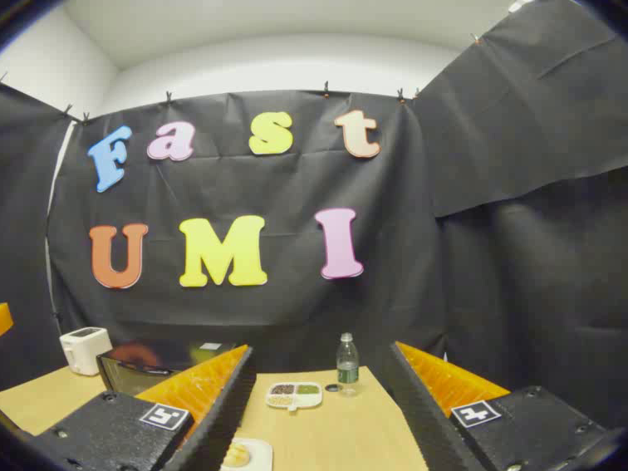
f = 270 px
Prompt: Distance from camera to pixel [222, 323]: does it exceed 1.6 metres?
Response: nope

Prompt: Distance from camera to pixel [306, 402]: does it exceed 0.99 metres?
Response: nope

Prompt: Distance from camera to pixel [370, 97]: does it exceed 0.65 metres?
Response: yep

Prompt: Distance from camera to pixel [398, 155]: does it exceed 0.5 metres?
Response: yep

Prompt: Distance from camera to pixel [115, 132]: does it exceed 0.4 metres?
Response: yep

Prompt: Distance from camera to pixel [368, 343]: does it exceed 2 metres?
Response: nope

